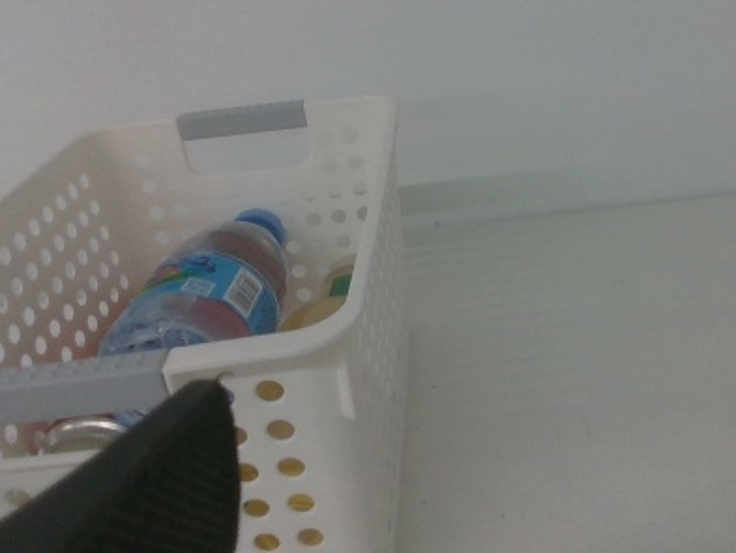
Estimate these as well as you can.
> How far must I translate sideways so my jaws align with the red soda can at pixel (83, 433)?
11.7 cm to the left
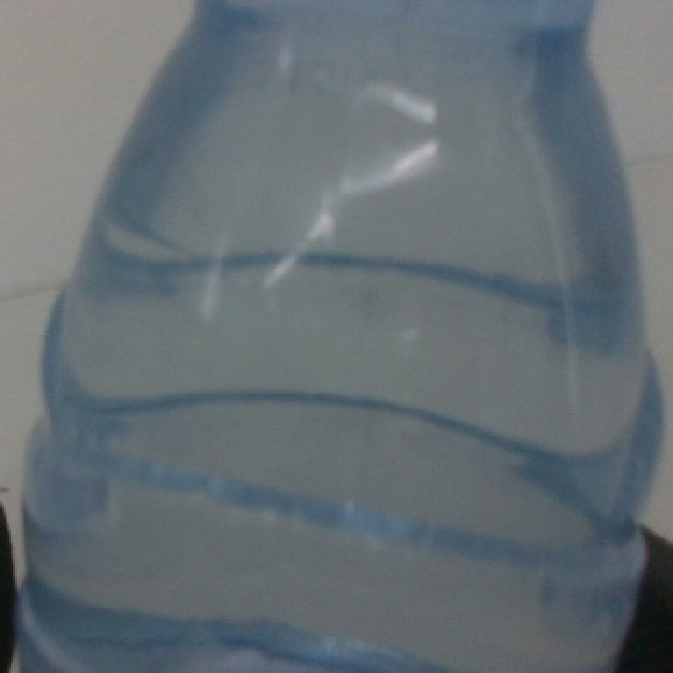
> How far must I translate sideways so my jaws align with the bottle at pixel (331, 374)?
2.5 cm to the right
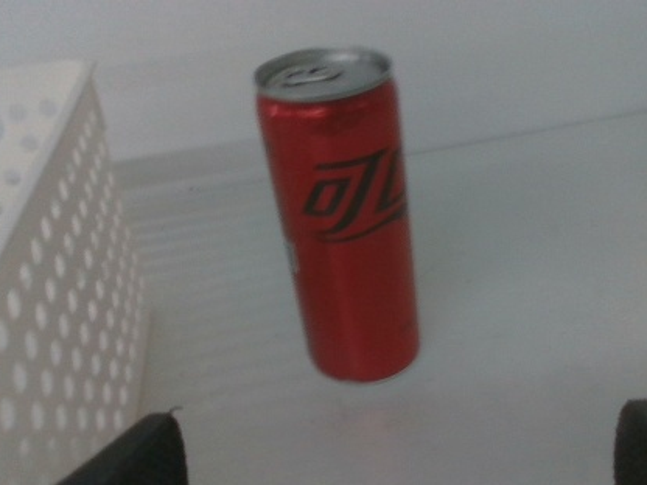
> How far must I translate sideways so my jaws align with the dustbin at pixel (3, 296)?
10.5 cm to the left
